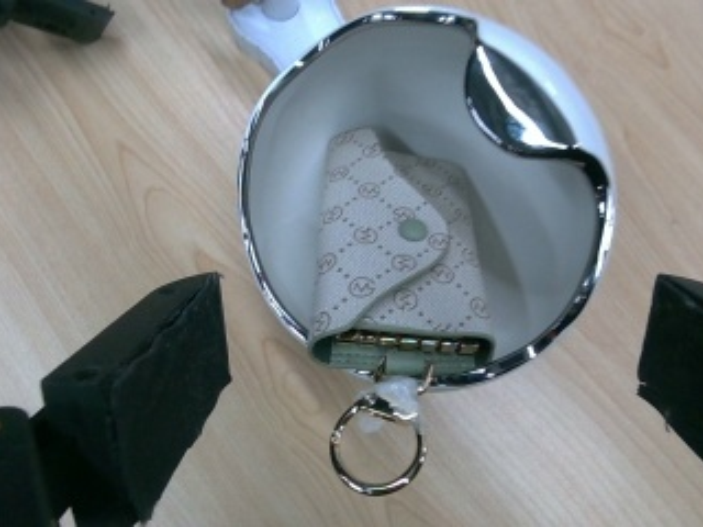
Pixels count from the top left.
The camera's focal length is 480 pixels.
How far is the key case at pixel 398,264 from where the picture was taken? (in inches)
6.4 in
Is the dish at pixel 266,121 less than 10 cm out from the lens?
no
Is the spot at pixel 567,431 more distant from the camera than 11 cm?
yes
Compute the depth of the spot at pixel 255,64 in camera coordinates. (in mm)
268 mm
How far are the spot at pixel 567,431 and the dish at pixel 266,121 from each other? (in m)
0.200 m
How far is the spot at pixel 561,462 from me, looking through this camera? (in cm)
22.7 cm
